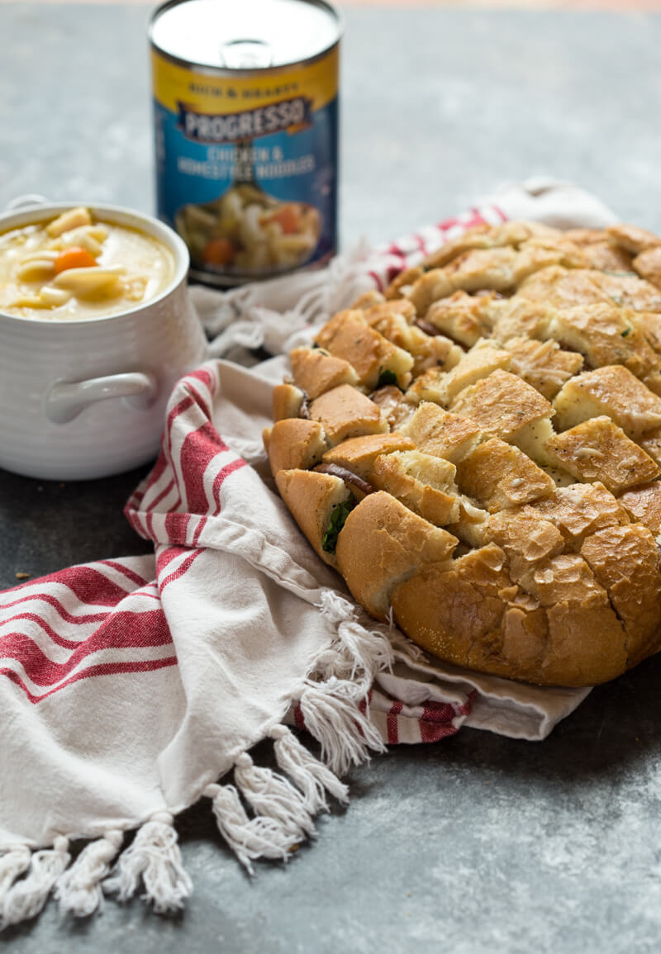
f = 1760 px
<question>Need to know how long the bowl handle located at (97, 391) is before moving on. Give it in inches. Return JSON.</question>
<answer>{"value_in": 1.9}</answer>
<question>Is the breadth of the tassel fringe located at (153, 867) smaller than 2.3 inches? Return JSON.</question>
<answer>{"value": true}</answer>
<question>How wide is the blue can label located at (249, 165), for grasping purposes? Give it in inches. Return JSON.</question>
<answer>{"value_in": 3.9}</answer>
<question>Which has the lower depth value, the bowl handle located at (97, 391) or the tassel fringe located at (153, 867)? Return JSON.</question>
<answer>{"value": "tassel fringe"}</answer>
